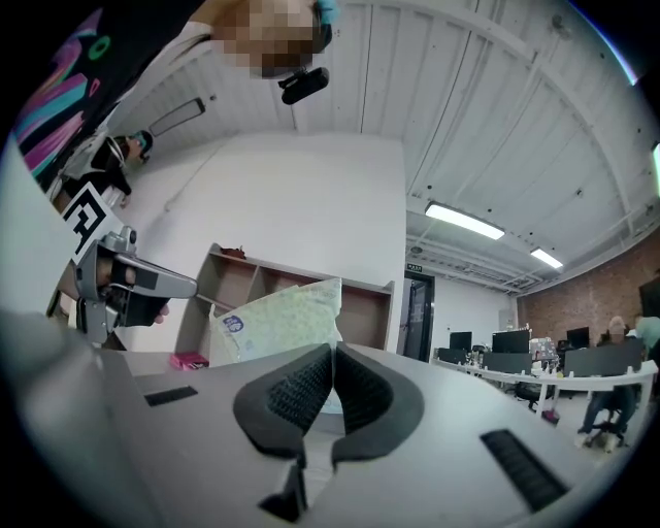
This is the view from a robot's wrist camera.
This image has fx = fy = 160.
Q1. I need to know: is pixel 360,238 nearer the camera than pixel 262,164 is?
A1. Yes.

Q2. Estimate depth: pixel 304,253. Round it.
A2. ~81 cm.

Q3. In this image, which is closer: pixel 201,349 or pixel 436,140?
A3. Pixel 201,349.

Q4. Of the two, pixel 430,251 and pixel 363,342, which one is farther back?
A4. Pixel 430,251.

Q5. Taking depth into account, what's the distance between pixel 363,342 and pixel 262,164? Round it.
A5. ~154 cm.

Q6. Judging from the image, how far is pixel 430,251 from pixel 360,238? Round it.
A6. ~307 cm.

